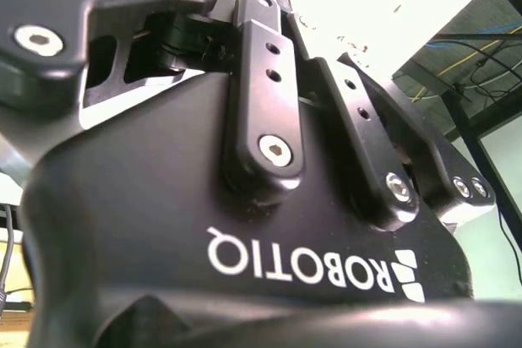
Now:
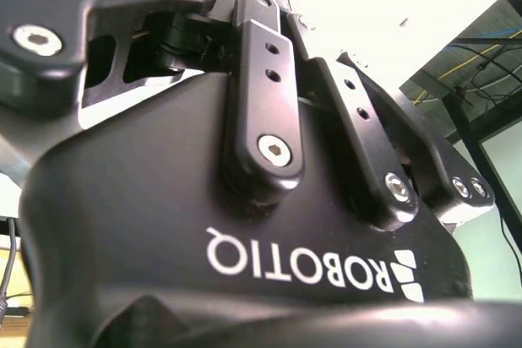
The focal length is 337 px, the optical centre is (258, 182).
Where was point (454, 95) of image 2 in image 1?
[453, 92]
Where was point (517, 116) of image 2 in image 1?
[515, 112]
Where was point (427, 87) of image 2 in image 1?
[426, 83]
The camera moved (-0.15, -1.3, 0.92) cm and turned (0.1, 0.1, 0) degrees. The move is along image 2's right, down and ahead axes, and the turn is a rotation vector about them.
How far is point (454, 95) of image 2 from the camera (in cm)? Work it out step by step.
Same point in image 1: (453, 92)
Lens distortion: small
With the camera's turn undone = (453, 92) rotated by (-0.1, -0.1, 0) degrees = (452, 93)
Disparity in x = 452 - 454 = -2 px, too small to triangulate
Depth by eye ≈ 127.9 cm
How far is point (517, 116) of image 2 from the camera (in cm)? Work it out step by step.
Same point in image 1: (515, 112)
Lens distortion: too large to triangulate
Depth by eye ≈ 109.9 cm
